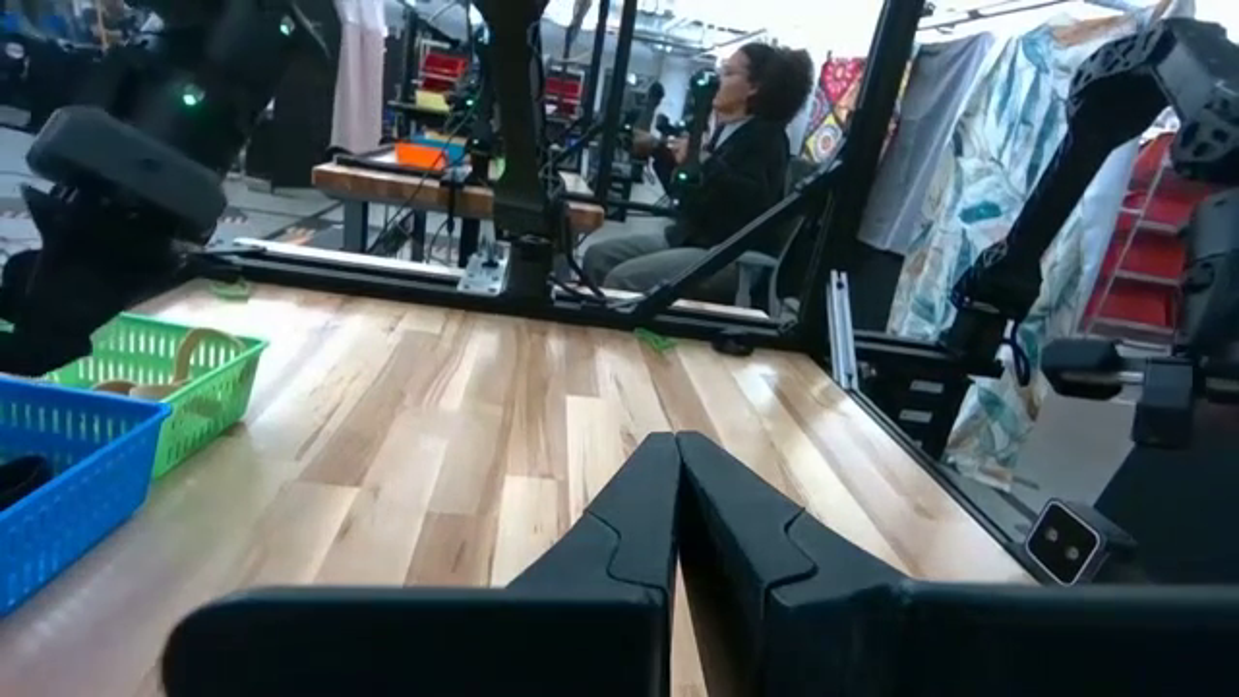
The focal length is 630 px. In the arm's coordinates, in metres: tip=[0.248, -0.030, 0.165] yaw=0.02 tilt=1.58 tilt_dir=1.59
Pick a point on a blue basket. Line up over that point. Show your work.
Blue basket: at (91, 428)
Going straight down, the gripper lands: below the image
Offset right in the image ≈ -0.275 m
Offset up in the image ≈ 0.200 m
Image right, in the arm's axes = (cos(yaw), sin(yaw)) = (cos(0.02), sin(0.02)) = (1.000, 0.020)
Image up, in the arm's axes = (-sin(yaw), cos(yaw)) = (-0.020, 1.000)
Move = offset right × image right + offset up × image up = -0.275 × (1.000, 0.020) + 0.200 × (-0.020, 1.000) = (-0.279, 0.195) m
Target = tip + move = (0.248, -0.030) + (-0.279, 0.195) = (-0.031, 0.165) m
Distance to move = √((-0.279)² + 0.195²) = 0.340 m
Lined up already (within 0.02 m)? 0.340 ≥ 0.02, so no
